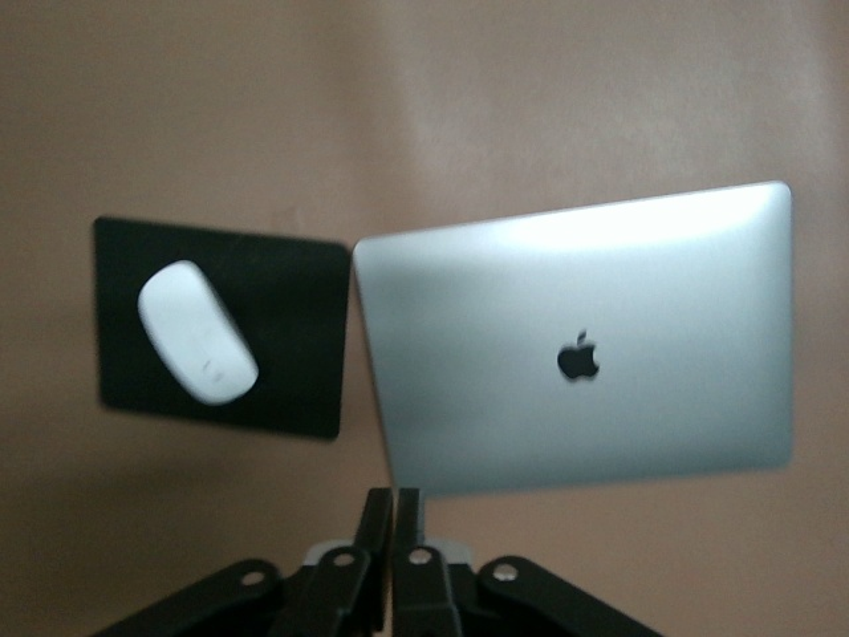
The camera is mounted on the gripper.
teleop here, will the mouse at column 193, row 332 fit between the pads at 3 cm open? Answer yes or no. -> no
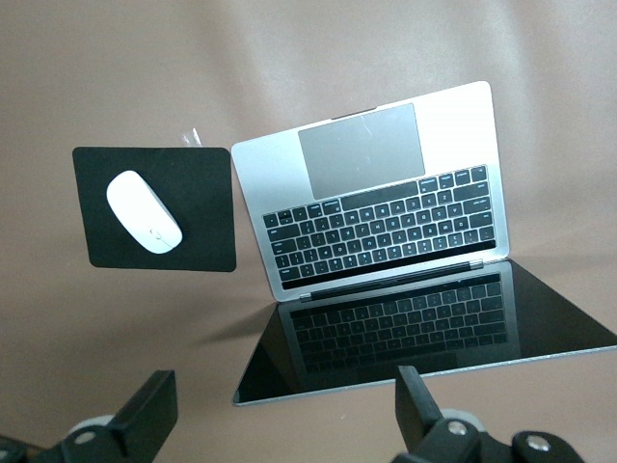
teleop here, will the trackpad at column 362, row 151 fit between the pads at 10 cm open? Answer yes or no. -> yes
